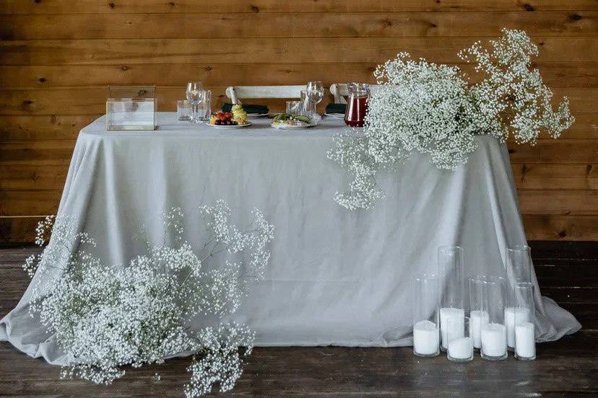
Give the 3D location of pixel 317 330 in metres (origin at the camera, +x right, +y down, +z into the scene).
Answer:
(0.06, 0.46, 2.60)

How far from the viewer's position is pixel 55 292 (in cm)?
240

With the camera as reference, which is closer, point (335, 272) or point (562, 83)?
point (335, 272)

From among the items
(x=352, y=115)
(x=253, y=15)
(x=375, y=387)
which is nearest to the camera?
(x=375, y=387)

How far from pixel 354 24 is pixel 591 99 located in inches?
51.1

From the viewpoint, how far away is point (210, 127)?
2.69 m

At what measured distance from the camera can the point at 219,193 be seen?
255 centimetres

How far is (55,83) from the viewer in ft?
12.7

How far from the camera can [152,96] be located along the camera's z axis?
2.65 meters

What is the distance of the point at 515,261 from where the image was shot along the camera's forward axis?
248cm

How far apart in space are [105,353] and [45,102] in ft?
6.65

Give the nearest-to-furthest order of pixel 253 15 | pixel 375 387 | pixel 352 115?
pixel 375 387 → pixel 352 115 → pixel 253 15

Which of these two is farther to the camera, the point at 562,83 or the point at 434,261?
the point at 562,83

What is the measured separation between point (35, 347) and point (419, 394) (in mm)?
1269

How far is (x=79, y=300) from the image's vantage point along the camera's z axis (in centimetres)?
241

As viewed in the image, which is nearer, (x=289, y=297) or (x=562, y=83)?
(x=289, y=297)

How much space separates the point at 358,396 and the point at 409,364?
0.29 m

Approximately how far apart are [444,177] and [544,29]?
170cm

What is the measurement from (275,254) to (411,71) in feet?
2.60

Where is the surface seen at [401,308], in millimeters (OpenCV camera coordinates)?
(360, 383, 2600)

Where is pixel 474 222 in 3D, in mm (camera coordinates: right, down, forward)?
(607, 81, 2576)

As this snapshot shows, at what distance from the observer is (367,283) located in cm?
259

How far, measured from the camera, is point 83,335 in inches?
90.4
